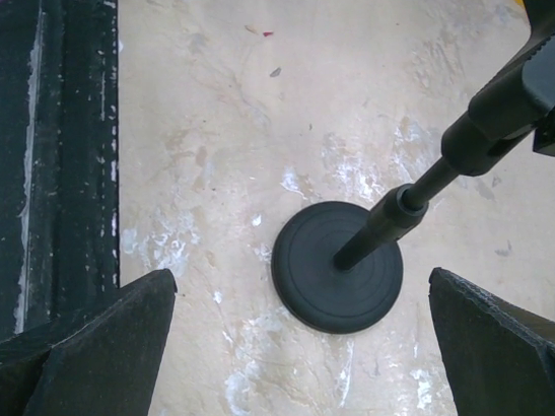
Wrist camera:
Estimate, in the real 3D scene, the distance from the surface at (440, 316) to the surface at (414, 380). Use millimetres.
About 240mm.
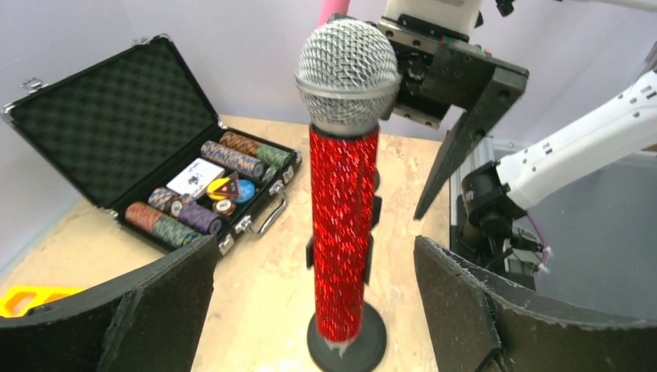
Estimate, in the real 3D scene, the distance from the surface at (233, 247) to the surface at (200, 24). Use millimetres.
About 488mm.
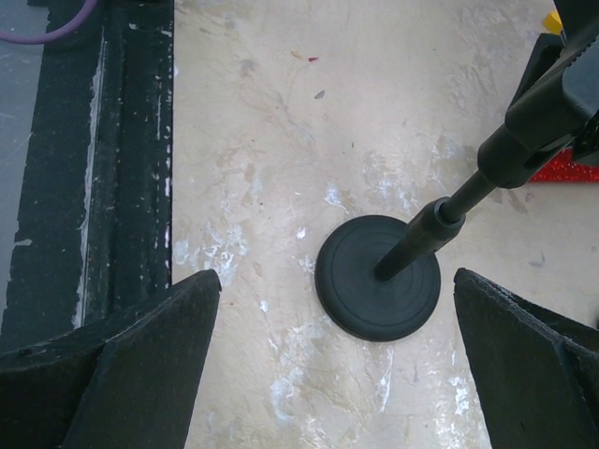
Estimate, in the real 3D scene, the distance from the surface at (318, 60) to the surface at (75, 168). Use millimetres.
About 252mm.
